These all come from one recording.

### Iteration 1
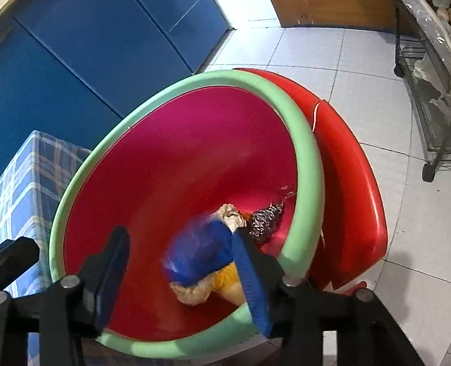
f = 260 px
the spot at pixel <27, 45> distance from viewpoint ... 49 centimetres
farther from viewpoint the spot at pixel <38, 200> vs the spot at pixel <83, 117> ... The spot at pixel <83, 117>
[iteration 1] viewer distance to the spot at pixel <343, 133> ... 19 centimetres

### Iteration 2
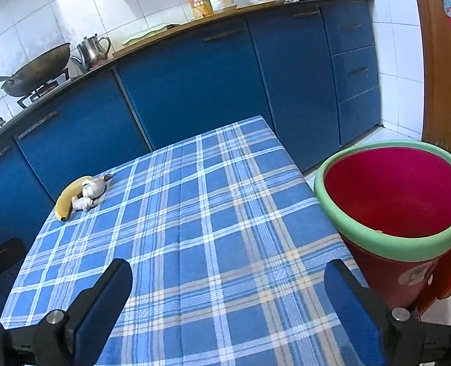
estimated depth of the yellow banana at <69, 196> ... 51 centimetres
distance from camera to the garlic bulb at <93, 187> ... 50 centimetres
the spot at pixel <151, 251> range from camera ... 33 centimetres
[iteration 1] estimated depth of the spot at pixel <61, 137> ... 68 centimetres
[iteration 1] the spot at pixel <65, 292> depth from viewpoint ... 6 centimetres
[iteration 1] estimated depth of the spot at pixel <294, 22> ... 98 centimetres
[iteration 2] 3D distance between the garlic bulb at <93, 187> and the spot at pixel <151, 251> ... 26 centimetres
